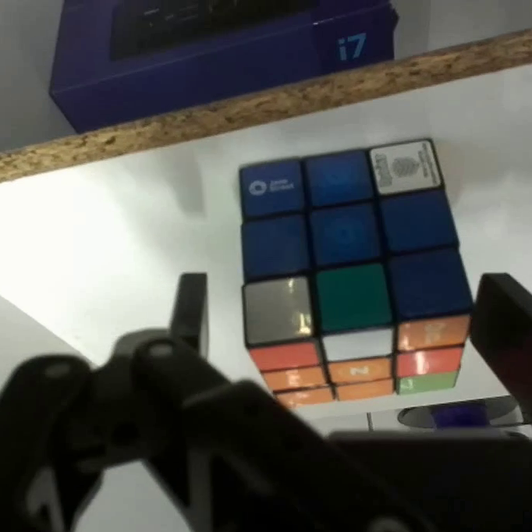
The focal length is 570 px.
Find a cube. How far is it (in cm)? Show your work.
Location: (345, 234)
Endpoints: (312, 240), (377, 231)
Span in the image = √((377 - 312)² + (240 - 231)²) = 66 px
Actual span ≈ 1.8 cm
Depth = focal length · actual span / span in the image = 570 · 1.8 / 66 = 15.5 cm
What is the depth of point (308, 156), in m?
0.18
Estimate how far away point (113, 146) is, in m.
0.18
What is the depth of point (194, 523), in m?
0.10
